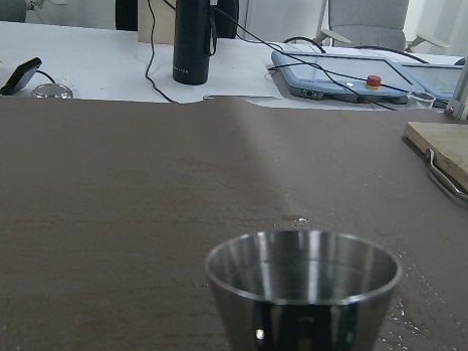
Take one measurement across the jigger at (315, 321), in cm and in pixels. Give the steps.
True size ≈ 5.3 cm
Edges: (223, 321), (382, 321)
Size in pixels = 382 - 223 = 159 px
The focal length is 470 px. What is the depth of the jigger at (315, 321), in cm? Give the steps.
Depth = focal length × true size / size in pixels = 470 × 5.3 / 159 = 15.7 cm
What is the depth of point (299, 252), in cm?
18.7
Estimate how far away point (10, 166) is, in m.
0.406
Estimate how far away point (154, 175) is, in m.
0.425
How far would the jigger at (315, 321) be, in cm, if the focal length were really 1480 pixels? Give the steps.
Depth = focal length × true size / size in pixels = 1480 × 5.3 / 159 = 49.3 cm
